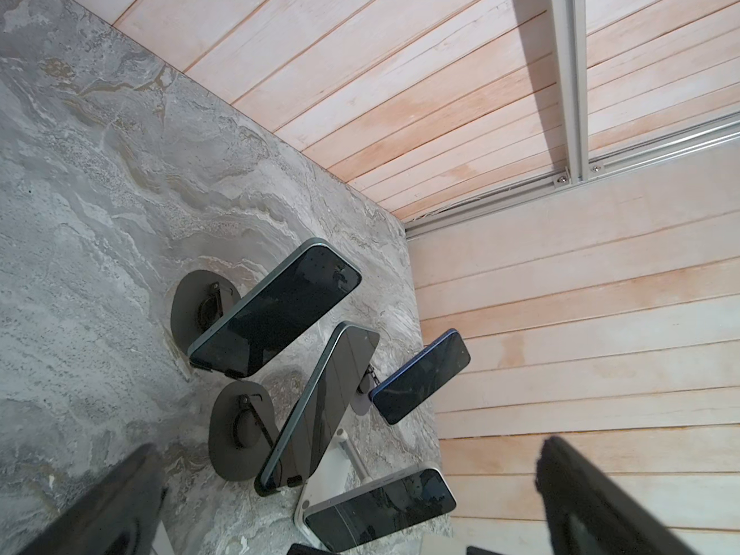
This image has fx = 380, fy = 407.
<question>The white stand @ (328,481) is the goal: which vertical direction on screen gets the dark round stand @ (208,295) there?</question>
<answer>Down.</answer>
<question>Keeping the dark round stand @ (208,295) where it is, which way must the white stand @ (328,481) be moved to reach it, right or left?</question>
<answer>Left.</answer>
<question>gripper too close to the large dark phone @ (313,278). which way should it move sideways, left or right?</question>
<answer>Right.</answer>
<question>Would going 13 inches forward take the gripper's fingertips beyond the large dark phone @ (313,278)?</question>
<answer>Yes.</answer>
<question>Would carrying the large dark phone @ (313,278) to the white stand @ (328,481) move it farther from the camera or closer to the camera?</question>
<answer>Farther.</answer>
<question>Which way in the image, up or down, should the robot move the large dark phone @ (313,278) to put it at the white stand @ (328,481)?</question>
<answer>Down.</answer>
